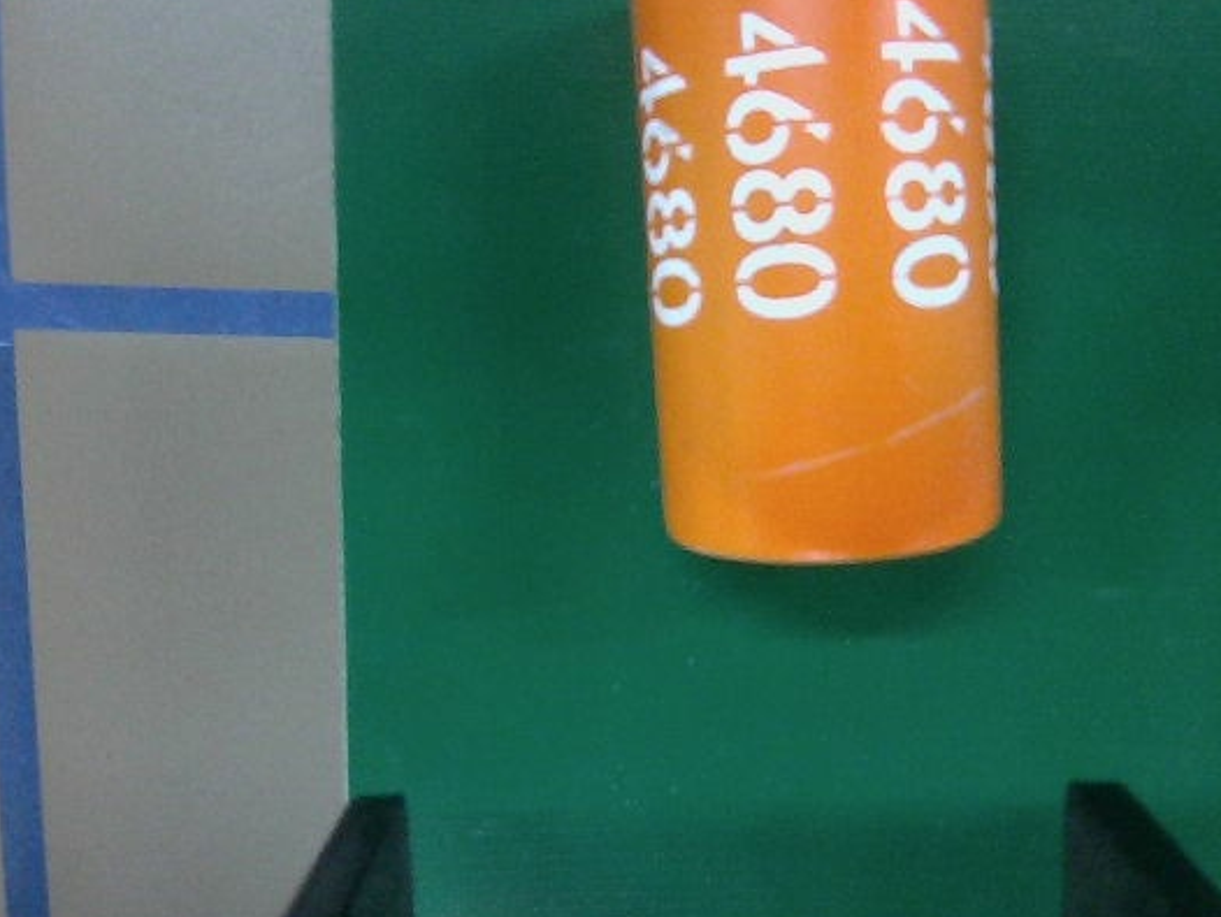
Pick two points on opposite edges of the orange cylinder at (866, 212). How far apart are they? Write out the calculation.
Real size ≈ 4.4 cm
Opposite edges: (646, 222), (994, 207)
Size in the image = sqrt((994 - 646)^2 + (222 - 207)^2) = 348 px
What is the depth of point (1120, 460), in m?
0.168
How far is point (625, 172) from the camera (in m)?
0.161
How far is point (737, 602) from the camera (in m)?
0.171
